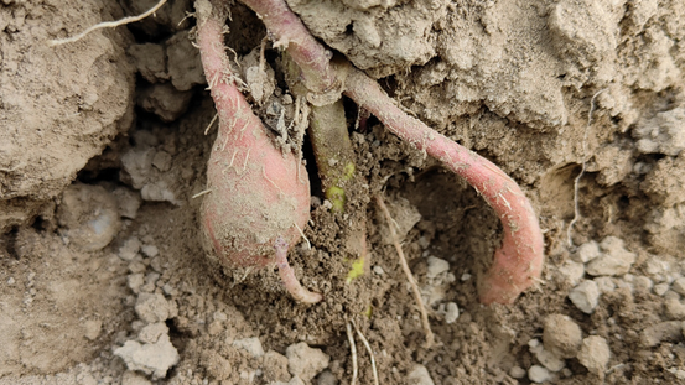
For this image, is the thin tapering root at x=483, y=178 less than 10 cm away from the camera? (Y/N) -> N.
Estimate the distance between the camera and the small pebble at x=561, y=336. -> Looks like 27.2 cm.
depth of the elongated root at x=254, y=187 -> About 25.4 cm from the camera.
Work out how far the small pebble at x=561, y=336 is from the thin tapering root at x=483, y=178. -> Estimated: 7.6 cm.
